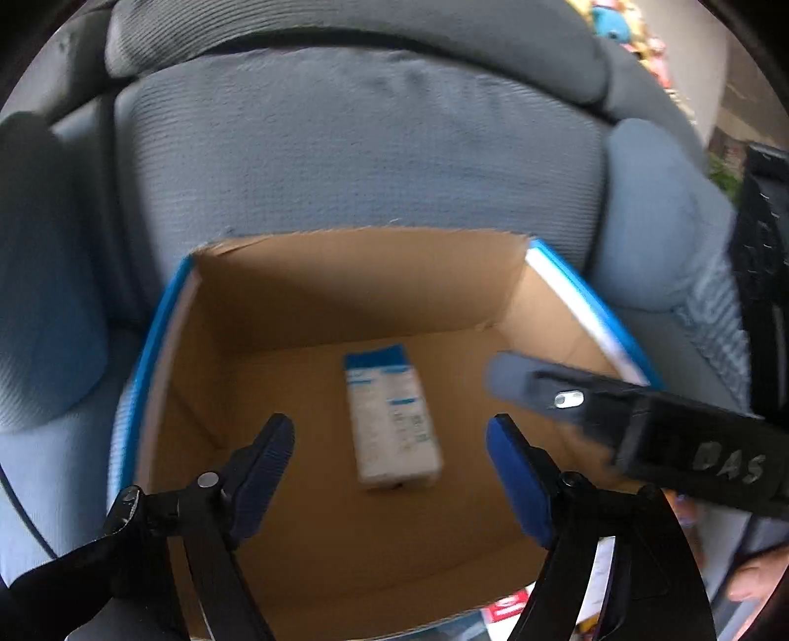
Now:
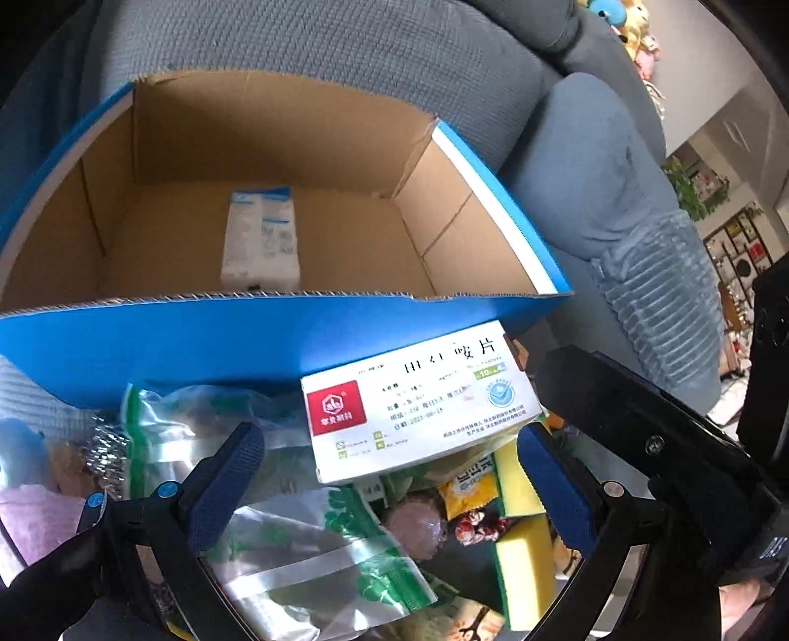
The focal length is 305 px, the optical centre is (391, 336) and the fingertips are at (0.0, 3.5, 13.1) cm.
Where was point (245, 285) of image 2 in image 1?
[388, 485]
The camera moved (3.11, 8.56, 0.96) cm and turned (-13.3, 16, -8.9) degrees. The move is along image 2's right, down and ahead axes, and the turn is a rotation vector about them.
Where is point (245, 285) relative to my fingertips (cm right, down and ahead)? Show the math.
Match in image 1: (388, 485)
Lens distortion: too large to triangulate
Estimated depth: about 19.2 cm
Right of the camera: about -10.1 cm
Down from the camera: about -3.6 cm
From the fingertips = (right, down, depth) - fingertips = (-10.1, -3.6, 19.2) - (0.0, 3.5, 13.1) = (-10.1, -7.1, 6.1) cm
Would closing now pinch that exact spot? no
